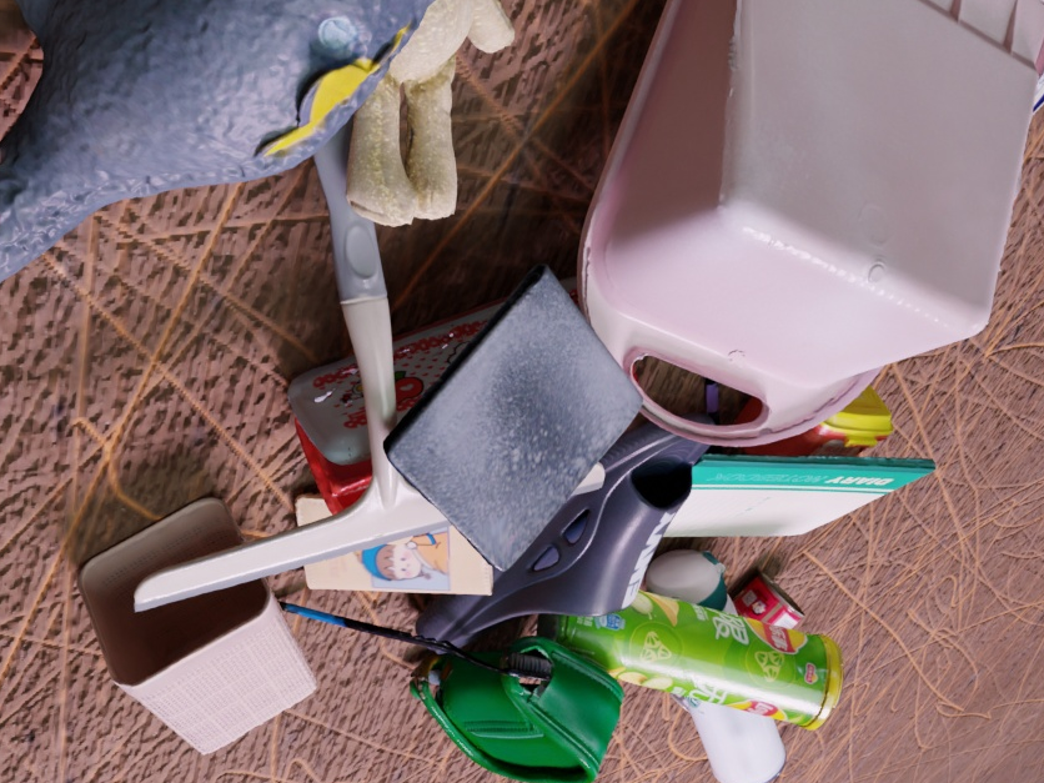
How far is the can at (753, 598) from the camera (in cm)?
102.2
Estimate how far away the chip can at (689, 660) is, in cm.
85.1
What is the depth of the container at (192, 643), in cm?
64.7
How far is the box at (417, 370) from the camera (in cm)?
62.4
